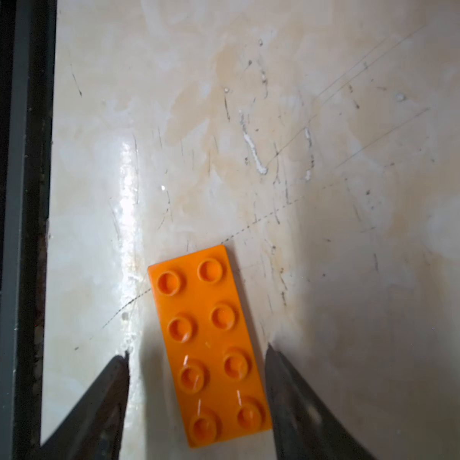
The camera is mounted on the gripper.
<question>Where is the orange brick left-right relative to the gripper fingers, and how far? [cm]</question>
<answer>right by 0.4</answer>
